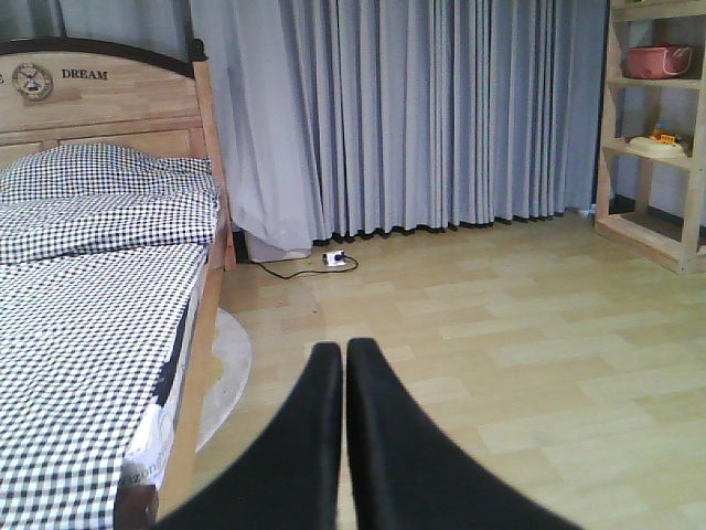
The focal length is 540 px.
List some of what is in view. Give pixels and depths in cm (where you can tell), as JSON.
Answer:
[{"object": "wooden shelf", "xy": [659, 160], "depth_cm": 254.1}, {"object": "grey curtains", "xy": [441, 109], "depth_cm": 296.7}, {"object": "black cable", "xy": [286, 274]}]

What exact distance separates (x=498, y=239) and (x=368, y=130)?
0.893 m

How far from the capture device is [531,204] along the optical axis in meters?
3.043

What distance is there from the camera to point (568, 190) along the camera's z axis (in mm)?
3059

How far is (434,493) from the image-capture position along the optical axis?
0.216ft

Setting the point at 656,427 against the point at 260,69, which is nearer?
the point at 656,427

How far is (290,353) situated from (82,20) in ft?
5.817

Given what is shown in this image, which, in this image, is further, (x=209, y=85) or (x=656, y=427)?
(x=209, y=85)

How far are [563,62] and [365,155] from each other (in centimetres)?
120.3

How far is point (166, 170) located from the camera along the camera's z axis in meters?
2.504

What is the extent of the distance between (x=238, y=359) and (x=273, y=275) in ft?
2.584

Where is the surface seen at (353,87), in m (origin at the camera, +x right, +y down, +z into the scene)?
(0.059, -0.807, 2.874)

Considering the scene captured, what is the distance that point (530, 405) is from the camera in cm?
158.0

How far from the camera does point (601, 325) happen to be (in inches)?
77.91

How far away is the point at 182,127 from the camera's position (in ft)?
8.476

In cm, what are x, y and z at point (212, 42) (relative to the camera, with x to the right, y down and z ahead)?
(-61.9, -94.8, 261.7)

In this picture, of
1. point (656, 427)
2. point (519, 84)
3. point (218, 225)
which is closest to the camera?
point (656, 427)

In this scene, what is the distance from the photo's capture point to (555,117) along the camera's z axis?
10.163 ft
